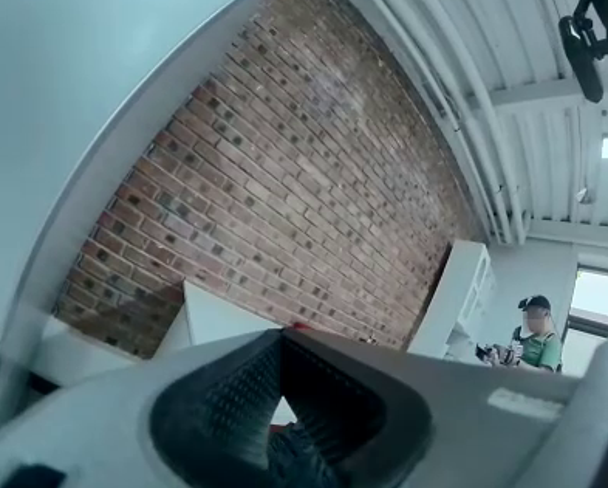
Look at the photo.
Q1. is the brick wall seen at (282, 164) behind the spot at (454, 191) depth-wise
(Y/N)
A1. N.

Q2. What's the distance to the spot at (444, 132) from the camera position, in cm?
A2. About 167.1 cm.

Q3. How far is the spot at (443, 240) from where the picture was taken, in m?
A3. About 1.897 m.

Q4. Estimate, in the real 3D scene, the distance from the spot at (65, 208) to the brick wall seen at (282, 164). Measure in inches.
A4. About 33.3 in.

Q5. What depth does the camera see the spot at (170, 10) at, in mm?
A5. About 178 mm.

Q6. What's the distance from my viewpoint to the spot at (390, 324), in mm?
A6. About 1658 mm.

